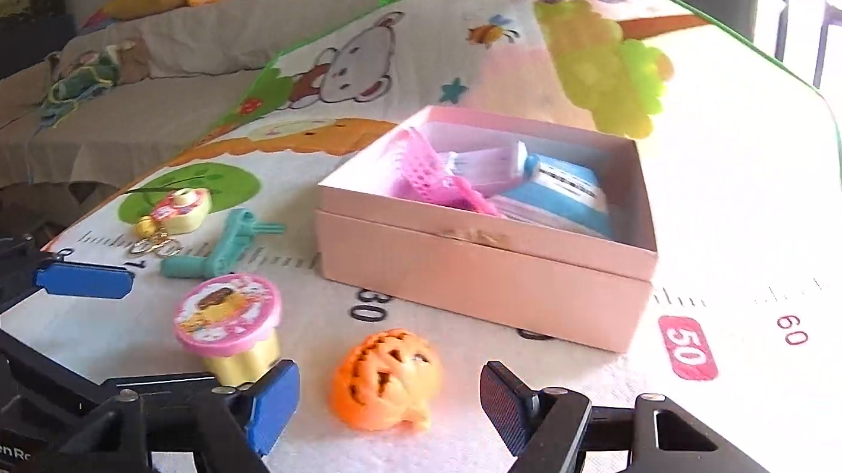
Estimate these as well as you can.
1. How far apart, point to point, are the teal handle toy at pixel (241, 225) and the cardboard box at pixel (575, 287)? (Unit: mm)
My estimate is 232 millimeters.
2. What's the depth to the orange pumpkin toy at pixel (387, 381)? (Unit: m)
Approximately 0.193 meters.
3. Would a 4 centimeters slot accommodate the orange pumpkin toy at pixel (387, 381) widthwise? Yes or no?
no
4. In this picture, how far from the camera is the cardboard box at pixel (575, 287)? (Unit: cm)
It's 21.8 centimeters away.
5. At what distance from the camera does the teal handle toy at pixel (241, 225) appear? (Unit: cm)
About 31.6 centimeters from the camera.
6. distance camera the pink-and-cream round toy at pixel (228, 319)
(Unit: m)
About 0.201 meters.
